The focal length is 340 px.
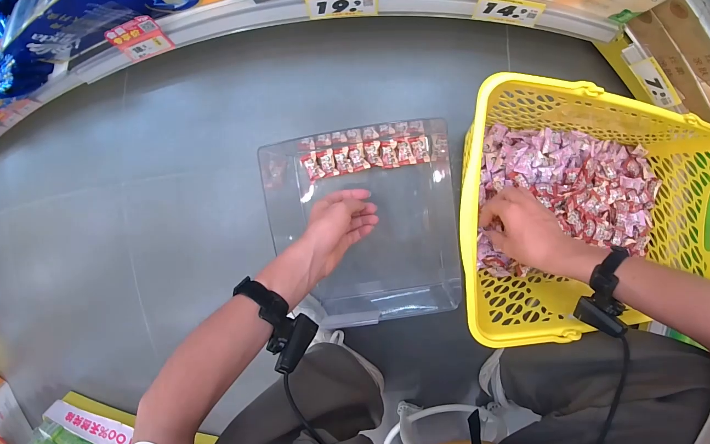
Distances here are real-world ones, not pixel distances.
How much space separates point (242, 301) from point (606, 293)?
381 mm

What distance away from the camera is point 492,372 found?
0.56 metres

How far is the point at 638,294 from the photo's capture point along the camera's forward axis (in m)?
0.24

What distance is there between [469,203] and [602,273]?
0.551 feet

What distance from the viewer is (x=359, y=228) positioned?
0.49 meters

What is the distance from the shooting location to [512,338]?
0.34 metres

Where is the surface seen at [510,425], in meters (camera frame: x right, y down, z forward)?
(0.286, 0.398, 0.515)

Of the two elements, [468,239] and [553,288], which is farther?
[553,288]

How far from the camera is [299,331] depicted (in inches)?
14.25

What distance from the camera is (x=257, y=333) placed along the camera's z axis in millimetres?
320

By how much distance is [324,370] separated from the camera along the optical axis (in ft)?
1.49

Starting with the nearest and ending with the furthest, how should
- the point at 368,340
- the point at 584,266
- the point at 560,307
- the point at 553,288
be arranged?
the point at 584,266
the point at 560,307
the point at 553,288
the point at 368,340

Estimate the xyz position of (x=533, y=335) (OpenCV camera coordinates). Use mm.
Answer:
(208, 135, 343)

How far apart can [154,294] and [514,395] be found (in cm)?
83.8

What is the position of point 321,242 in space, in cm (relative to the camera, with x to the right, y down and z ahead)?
(-4.0, 2.4, 39.5)

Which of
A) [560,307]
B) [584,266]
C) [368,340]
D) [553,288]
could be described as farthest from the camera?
[368,340]

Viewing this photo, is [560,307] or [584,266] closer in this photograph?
[584,266]

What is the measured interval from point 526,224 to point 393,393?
0.47 m

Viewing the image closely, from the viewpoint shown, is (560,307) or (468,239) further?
(560,307)

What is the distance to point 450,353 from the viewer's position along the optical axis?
607 mm

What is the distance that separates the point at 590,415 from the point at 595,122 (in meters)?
0.48

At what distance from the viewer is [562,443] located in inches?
10.38

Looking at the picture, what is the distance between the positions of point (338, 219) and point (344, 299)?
0.24m
